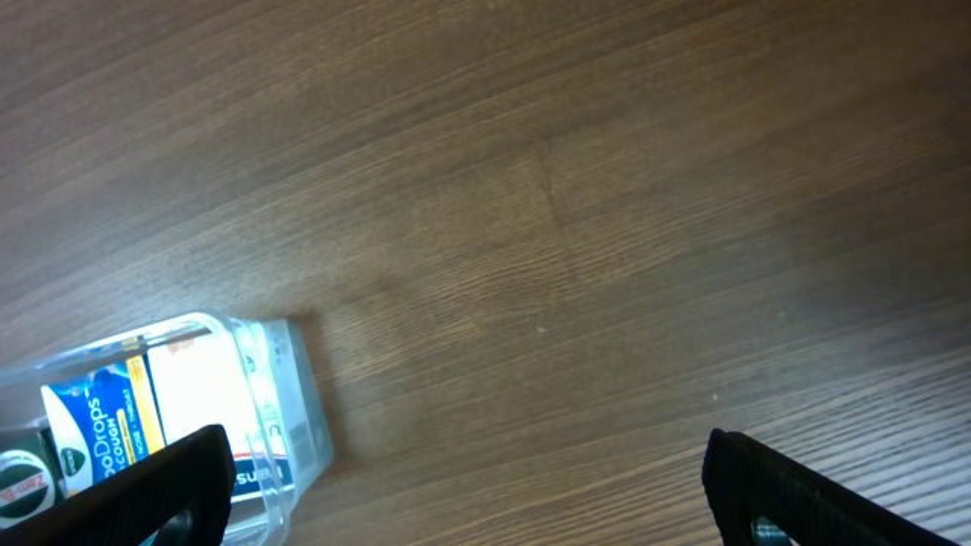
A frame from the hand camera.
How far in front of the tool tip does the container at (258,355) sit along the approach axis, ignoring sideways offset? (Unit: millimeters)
186mm
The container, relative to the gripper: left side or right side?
left
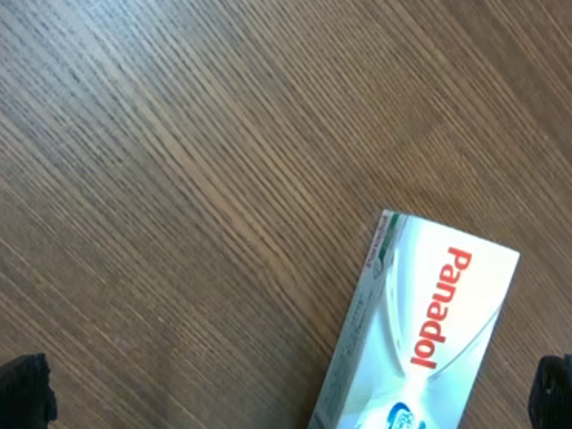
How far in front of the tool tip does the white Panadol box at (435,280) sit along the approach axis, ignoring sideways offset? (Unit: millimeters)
87mm
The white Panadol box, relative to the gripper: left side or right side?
right
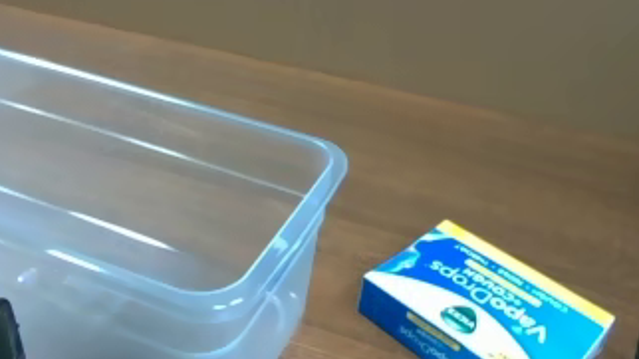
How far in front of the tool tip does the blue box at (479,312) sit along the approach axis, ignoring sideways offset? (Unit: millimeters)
188mm
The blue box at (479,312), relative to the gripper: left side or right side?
right
